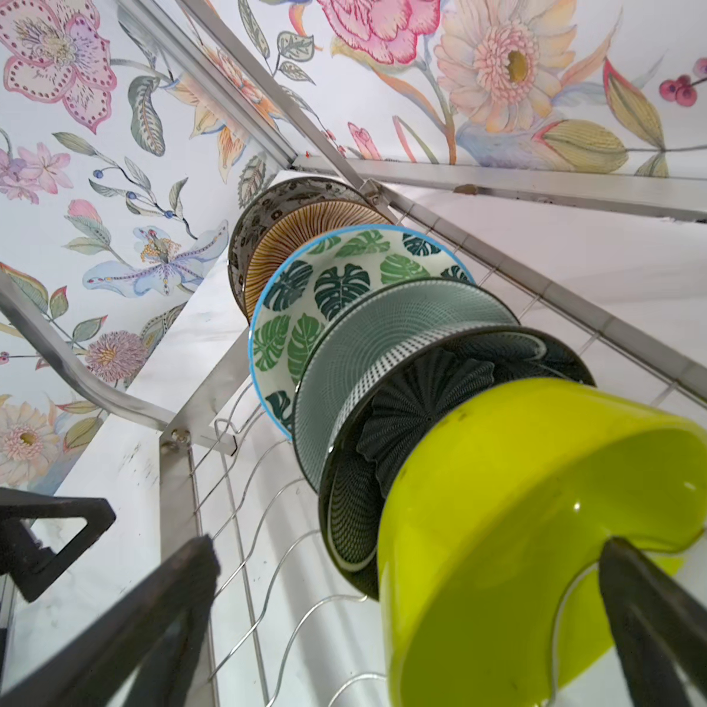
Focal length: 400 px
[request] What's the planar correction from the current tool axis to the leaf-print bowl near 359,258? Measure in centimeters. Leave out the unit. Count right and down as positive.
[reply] (-2.3, -3.6)
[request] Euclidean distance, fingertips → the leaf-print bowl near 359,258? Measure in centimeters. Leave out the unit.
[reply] 12.9
